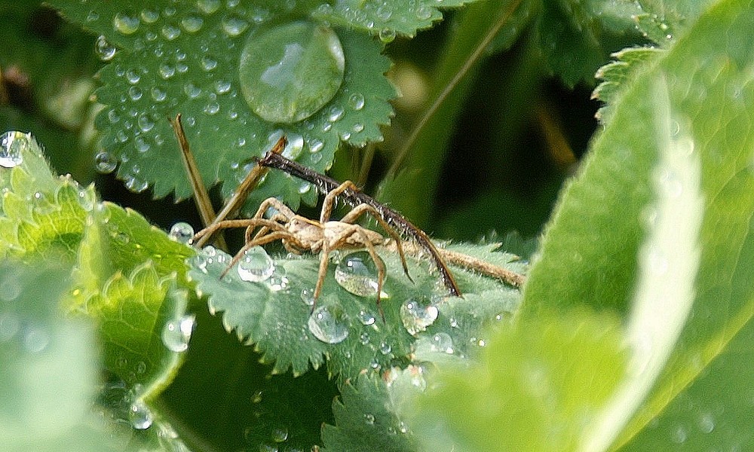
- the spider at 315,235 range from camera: 17.0 cm
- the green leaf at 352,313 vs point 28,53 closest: the green leaf at 352,313
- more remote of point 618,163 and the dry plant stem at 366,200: the dry plant stem at 366,200
